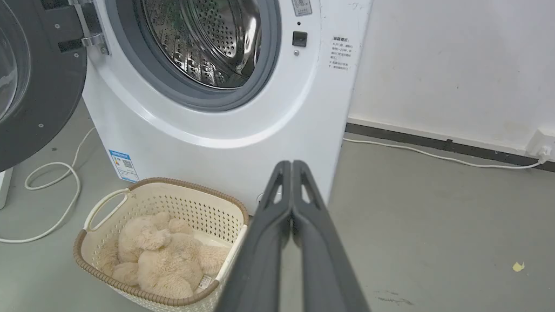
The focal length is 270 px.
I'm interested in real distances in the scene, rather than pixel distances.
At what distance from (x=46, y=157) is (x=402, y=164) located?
1.240 m

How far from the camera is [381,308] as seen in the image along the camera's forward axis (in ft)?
1.820

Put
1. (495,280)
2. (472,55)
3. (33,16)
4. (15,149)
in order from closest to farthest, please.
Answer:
(33,16)
(15,149)
(495,280)
(472,55)

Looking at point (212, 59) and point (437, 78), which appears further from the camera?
point (437, 78)

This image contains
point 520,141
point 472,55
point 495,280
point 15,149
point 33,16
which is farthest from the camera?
point 520,141

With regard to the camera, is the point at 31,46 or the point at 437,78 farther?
the point at 437,78

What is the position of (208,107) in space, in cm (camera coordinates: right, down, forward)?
(-14.0, -10.1, 54.9)

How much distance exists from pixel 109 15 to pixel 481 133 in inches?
44.32

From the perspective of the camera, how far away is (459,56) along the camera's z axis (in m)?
0.789

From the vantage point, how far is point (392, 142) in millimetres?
1016

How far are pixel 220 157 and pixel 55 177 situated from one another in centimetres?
62.7

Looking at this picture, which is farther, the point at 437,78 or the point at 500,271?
the point at 437,78

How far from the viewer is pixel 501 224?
724mm

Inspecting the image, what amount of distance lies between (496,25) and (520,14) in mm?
59

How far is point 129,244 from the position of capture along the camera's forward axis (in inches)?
21.38

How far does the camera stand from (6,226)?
69.3cm

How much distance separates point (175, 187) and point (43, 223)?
0.409m

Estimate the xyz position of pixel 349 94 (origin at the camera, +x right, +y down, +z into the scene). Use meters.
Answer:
(0.114, -0.098, 0.416)

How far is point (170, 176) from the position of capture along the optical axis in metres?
0.696

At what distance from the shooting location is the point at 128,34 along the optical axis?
515mm

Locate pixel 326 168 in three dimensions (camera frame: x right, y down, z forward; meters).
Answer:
(0.096, 0.023, 0.519)

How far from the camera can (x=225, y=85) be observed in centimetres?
56.0

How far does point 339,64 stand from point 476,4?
62.4 cm
